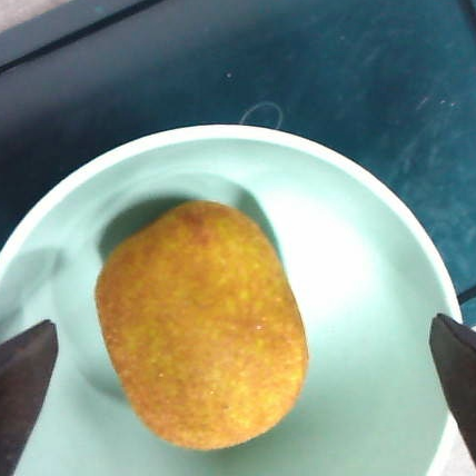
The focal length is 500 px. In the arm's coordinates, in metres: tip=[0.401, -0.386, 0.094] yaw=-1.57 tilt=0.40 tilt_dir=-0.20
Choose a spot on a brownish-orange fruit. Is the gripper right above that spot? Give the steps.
Brownish-orange fruit: at (201, 323)
Spot straight below the gripper: (245, 318)
Error right in the image ≈ -0.012 m
Error up in the image ≈ -0.001 m
Image right, in the arm's axes = (cos(yaw), sin(yaw)) = (cos(-1.57), sin(-1.57)) = (0.001, -1.000)
Image up, in the arm's axes = (-sin(yaw), cos(yaw)) = (1.000, 0.001)
Move = error right × image right + error up × image up = -0.012 × (0.001, -1.000) + (-0.001) × (1.000, 0.001) = (-0.001, 0.012) m
New position = tip + move = (0.401, -0.386) + (-0.001, 0.012) = (0.400, -0.374) m
Length of the move = √((-0.001)² + 0.012²) = 0.012 m
Lined up (within 0.02 m)? 0.012 < 0.02, so yes
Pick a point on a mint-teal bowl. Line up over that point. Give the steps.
Mint-teal bowl: at (360, 265)
Spot straight below the gripper: (245, 318)
Error right in the image ≈ 0.040 m
Error up in the image ≈ 0.012 m
Image right, in the arm's axes = (cos(yaw), sin(yaw)) = (cos(-1.57), sin(-1.57)) = (0.001, -1.000)
Image up, in the arm's axes = (-sin(yaw), cos(yaw)) = (1.000, 0.001)
Move = error right × image right + error up × image up = 0.040 × (0.001, -1.000) + 0.012 × (1.000, 0.001) = (0.012, -0.040) m
New position = tip + move = (0.401, -0.386) + (0.012, -0.040) = (0.413, -0.426) m
Length of the move = √(0.012² + (-0.040)²) = 0.042 m
Lined up before the move (within 0.02 m)? 0.042 ≥ 0.02, so no
